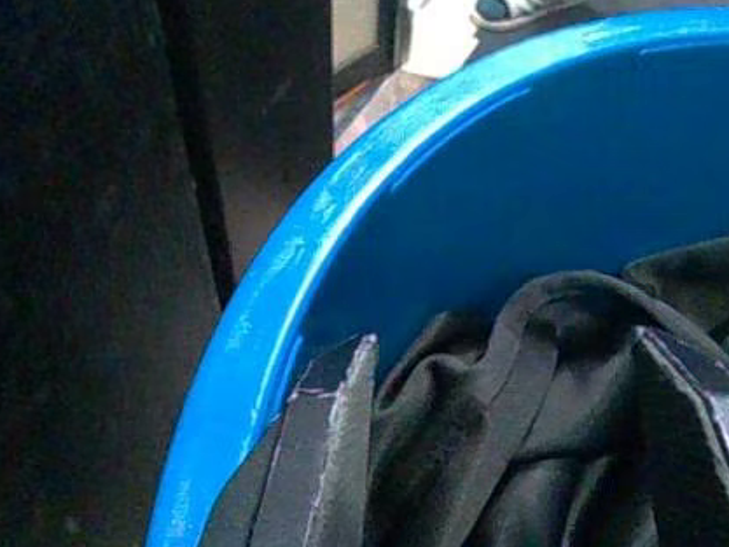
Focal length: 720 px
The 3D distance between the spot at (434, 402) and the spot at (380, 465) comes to 2 cm.
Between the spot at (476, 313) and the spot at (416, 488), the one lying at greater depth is the spot at (476, 313).
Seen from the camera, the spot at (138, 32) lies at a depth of 20 cm.
